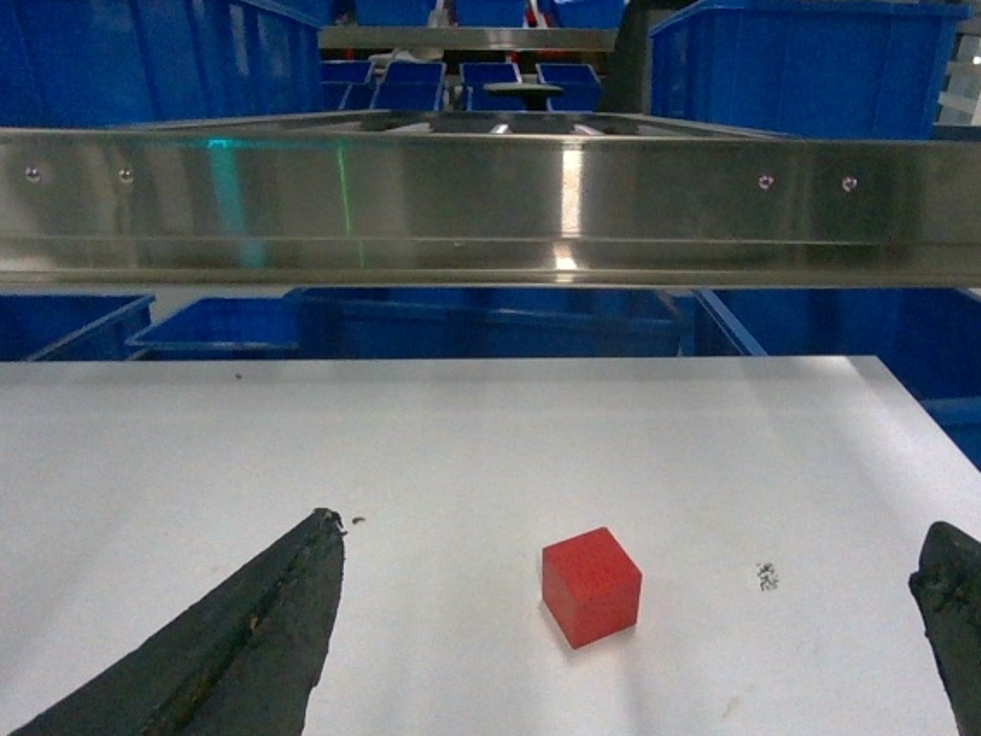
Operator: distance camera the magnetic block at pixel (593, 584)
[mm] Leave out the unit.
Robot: 313
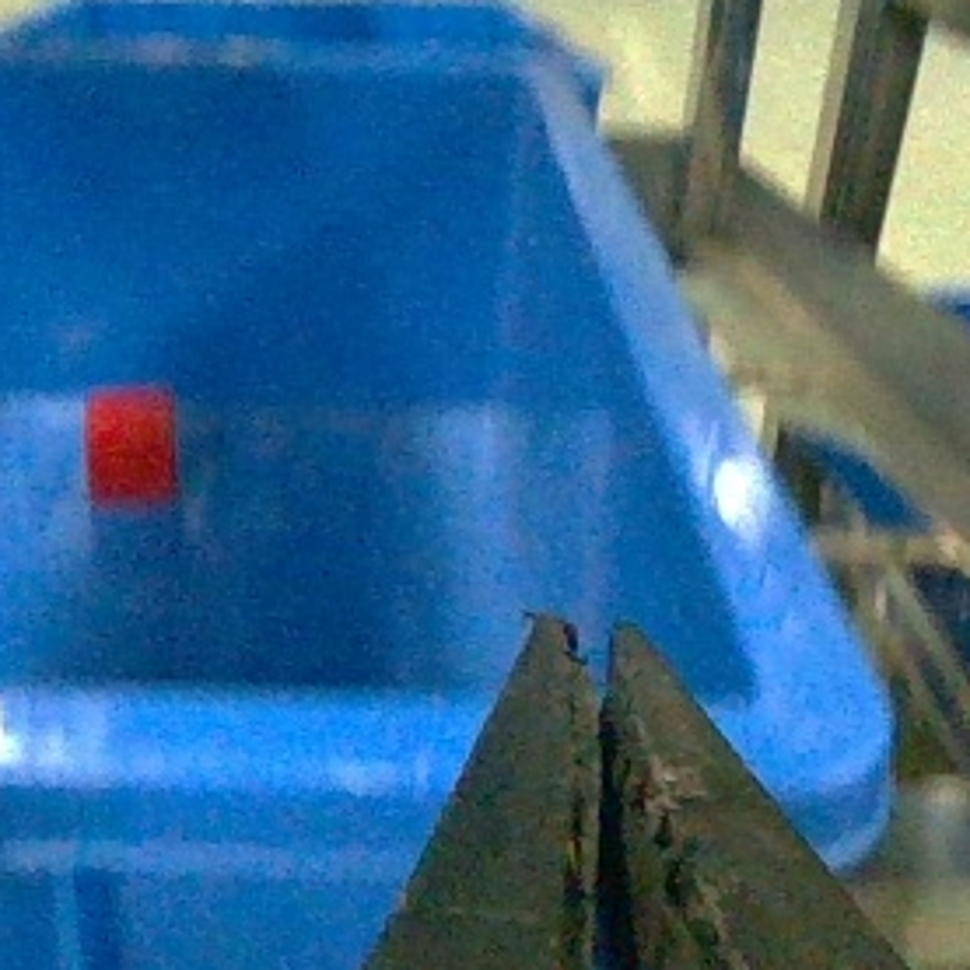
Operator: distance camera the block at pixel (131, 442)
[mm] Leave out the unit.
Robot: 562
